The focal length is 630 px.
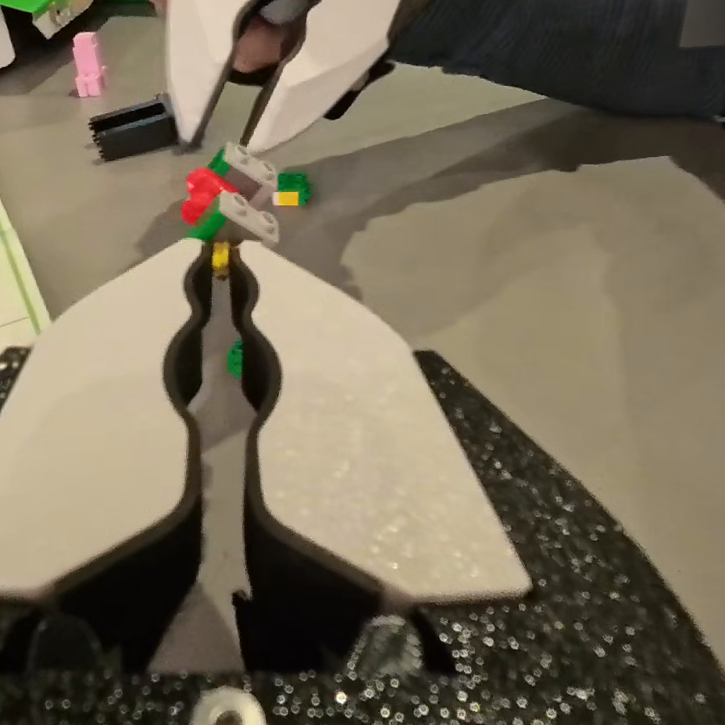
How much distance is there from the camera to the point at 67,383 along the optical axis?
0.270 feet

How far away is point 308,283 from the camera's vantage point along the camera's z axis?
112 mm

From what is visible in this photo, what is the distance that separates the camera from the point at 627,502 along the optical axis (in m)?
0.210

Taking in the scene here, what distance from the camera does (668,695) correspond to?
0.067 metres

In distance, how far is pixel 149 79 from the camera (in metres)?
0.431

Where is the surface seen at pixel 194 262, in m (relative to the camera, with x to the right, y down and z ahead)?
(-0.032, -0.019, 0.111)

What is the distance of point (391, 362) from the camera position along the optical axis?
0.321ft

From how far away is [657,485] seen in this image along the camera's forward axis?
216mm

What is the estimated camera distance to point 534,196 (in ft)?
1.086

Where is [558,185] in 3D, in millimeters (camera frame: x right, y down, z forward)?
(92, -93, 339)

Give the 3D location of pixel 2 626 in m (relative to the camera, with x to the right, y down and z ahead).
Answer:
(-0.035, 0.025, 0.057)

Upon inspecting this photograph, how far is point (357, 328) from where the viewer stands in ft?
0.338

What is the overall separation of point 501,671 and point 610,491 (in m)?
0.158
